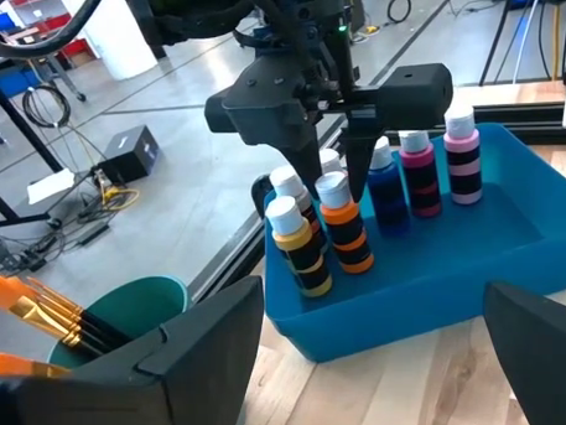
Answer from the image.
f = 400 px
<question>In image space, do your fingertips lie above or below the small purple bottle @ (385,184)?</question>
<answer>Below</answer>
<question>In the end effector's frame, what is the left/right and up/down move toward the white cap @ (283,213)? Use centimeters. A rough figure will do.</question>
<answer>Left: 6 centimeters, down: 5 centimeters</answer>
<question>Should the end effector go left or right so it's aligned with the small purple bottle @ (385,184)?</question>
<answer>Right</answer>
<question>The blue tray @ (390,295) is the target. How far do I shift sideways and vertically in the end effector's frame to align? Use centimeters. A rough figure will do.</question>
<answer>Right: 3 centimeters, down: 9 centimeters</answer>
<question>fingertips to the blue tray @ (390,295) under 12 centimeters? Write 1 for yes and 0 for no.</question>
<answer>0</answer>
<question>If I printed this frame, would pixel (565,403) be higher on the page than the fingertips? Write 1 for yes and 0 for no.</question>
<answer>0</answer>
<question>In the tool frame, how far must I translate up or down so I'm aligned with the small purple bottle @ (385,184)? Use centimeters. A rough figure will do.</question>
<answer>Down: 4 centimeters</answer>
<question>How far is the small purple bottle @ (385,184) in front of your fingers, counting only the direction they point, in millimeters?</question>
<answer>~278 millimeters</answer>
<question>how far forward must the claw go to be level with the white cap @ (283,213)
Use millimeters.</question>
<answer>~211 millimeters</answer>
